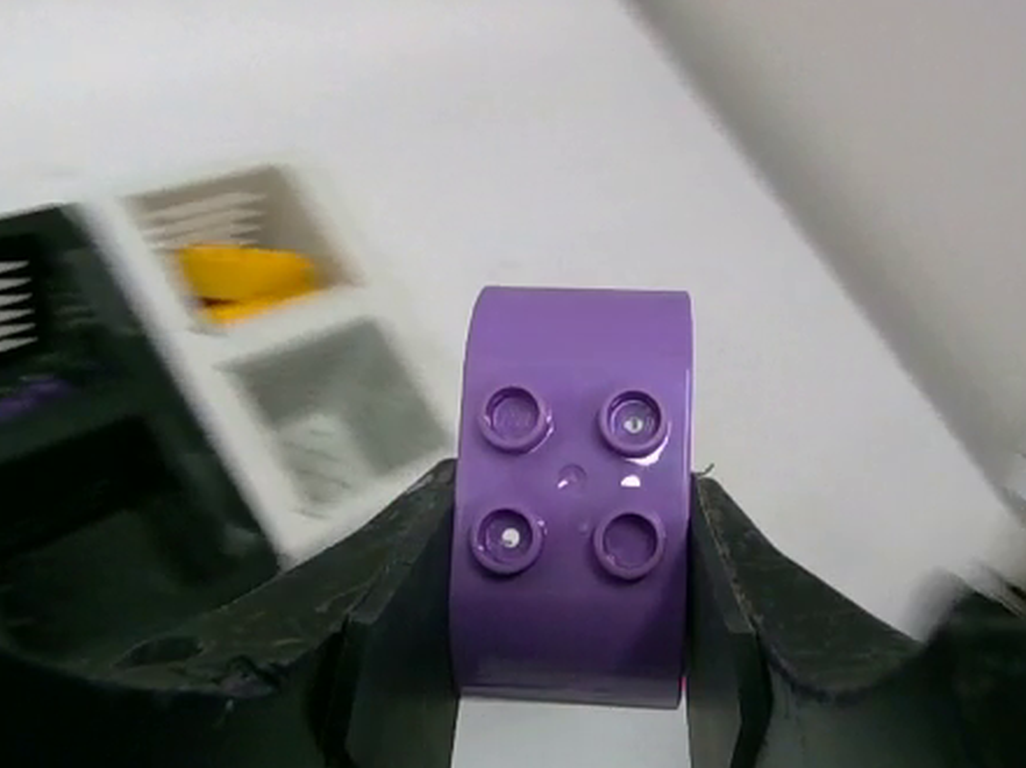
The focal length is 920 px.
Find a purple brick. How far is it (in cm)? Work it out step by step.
Position in the image: (573, 450)
Endpoints: (563, 699), (582, 292)
Apparent size = √((582 − 563)² + (699 − 292)²) = 407 px
Physical size ≈ 5.7 cm
Distance = focal length × physical size ÷ apparent size = 920 × 5.7 ÷ 407 = 12.9 cm
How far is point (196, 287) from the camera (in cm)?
44.4
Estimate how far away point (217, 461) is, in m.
0.360
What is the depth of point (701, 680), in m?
0.112
